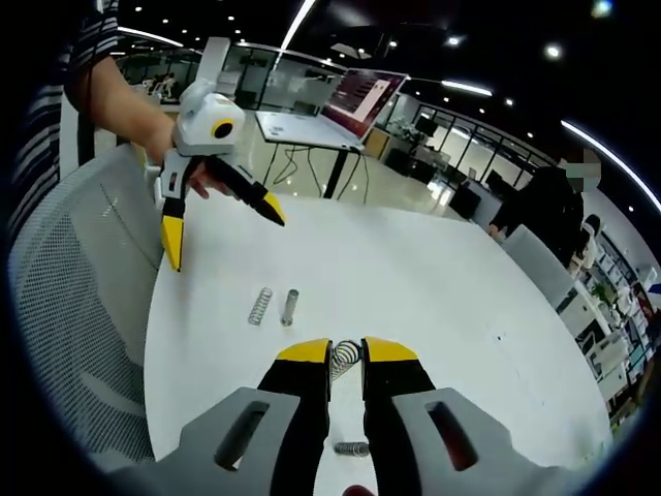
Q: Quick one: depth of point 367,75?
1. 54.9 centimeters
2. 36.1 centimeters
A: 1
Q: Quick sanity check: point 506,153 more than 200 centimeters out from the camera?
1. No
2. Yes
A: 2
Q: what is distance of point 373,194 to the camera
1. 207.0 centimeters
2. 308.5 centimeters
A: 2
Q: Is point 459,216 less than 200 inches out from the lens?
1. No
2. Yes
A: 2
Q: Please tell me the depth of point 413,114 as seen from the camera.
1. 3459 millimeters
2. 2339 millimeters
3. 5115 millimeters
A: 3
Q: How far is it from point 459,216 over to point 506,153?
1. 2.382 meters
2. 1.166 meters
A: 1
